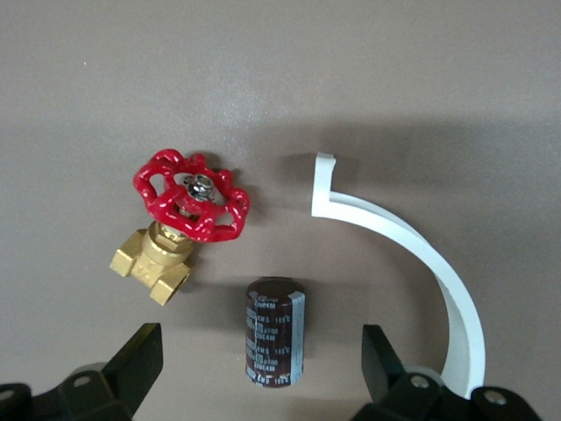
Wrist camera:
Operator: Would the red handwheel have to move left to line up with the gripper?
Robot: no
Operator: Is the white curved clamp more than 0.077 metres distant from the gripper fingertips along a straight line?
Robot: yes
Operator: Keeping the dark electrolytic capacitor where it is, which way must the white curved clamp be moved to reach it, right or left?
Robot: left
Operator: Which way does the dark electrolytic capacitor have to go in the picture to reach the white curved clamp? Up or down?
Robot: down
